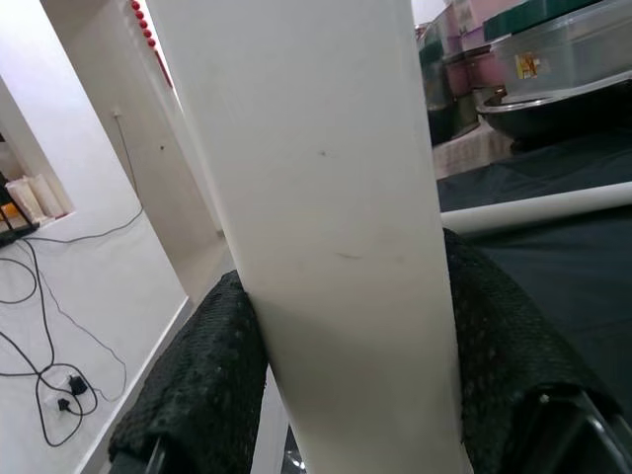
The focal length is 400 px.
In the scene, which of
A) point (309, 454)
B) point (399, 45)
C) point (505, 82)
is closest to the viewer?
point (399, 45)

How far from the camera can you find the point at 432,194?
68mm

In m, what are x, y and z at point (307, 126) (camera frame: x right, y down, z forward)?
(-0.002, -0.018, 0.067)

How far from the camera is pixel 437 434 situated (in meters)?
0.08

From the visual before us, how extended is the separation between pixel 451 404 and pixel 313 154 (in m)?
0.06

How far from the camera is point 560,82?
0.77 m

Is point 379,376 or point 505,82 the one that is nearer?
point 379,376

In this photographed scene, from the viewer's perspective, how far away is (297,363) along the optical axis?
81 mm

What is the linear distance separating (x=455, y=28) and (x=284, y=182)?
1.14 m

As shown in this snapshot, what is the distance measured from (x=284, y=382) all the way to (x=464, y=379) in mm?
36

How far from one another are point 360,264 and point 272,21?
0.04m

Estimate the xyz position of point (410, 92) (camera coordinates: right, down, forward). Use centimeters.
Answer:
(1.5, -2.4, 6.5)

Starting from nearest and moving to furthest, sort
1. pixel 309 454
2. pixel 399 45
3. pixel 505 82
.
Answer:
pixel 399 45 → pixel 309 454 → pixel 505 82

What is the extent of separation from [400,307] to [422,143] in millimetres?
29

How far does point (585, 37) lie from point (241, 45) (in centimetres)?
93.1

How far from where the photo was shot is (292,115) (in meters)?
0.07

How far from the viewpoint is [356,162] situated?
0.07 meters

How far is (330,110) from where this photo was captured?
0.219ft

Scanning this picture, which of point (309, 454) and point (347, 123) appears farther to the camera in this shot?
point (309, 454)

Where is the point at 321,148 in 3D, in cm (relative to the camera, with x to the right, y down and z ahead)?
(0.0, -1.5, 6.8)

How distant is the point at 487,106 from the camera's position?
879 millimetres

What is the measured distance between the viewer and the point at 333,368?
7.9 centimetres
